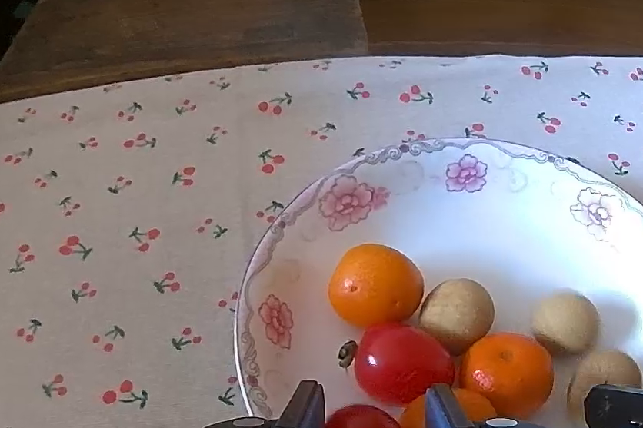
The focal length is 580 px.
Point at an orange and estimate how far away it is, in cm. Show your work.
Position in the image: (374, 283)
Edge pixels: (327, 292), (420, 275)
Span in the image = √((420 - 327)² + (292 - 275)²) = 95 px
Real span ≈ 3.6 cm
Depth = focal length × real span / span in the image = 580 × 3.6 / 95 = 22.0 cm
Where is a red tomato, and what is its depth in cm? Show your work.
Position in the image: (400, 360)
Edge pixels: (355, 353), (454, 378)
Span in the image = √((454 - 355)² + (378 - 353)²) = 102 px
Real span ≈ 3.6 cm
Depth = focal length × real span / span in the image = 580 × 3.6 / 102 = 20.5 cm
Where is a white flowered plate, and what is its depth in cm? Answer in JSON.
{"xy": [524, 221], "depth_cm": 26.2}
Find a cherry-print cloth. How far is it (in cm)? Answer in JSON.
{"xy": [41, 283], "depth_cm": 24.4}
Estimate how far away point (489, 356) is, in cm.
20.1
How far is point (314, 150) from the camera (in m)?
0.31
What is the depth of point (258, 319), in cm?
20.7
